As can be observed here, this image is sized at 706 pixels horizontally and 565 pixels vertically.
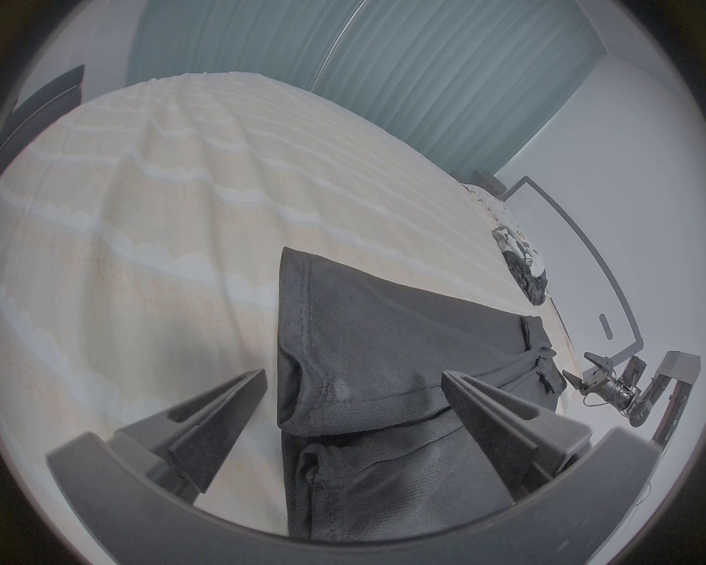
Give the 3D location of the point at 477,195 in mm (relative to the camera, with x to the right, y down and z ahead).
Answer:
(880, -609, 1119)

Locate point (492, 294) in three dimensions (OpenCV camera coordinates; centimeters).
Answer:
(25.3, 2.1, 29.7)

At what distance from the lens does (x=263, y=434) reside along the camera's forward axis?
6.1 centimetres

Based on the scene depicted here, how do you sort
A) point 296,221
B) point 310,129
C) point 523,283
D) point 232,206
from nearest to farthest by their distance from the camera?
1. point 232,206
2. point 296,221
3. point 310,129
4. point 523,283

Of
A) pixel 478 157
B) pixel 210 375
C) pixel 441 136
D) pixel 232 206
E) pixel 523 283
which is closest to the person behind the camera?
pixel 210 375

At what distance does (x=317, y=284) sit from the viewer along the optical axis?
11.5cm

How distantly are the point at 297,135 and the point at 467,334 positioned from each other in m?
0.35

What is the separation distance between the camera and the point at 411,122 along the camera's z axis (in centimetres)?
110.5

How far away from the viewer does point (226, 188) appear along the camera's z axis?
117 mm

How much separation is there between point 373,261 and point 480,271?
27.4cm

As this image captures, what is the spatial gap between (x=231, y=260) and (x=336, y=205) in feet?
0.40

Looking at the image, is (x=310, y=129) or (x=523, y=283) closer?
(x=310, y=129)

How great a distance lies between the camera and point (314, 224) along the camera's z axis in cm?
14.8

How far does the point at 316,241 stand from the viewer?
138mm

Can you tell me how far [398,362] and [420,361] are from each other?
2.1cm

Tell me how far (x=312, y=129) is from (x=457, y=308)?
38.8 cm

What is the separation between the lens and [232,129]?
0.555 feet

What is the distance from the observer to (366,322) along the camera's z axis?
11.6 cm

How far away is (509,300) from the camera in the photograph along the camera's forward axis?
0.34 metres

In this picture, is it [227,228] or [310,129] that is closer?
[227,228]

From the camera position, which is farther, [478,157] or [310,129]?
[478,157]

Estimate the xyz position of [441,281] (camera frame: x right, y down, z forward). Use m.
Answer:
(0.105, -0.001, 0.212)

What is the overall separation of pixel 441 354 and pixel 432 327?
24mm
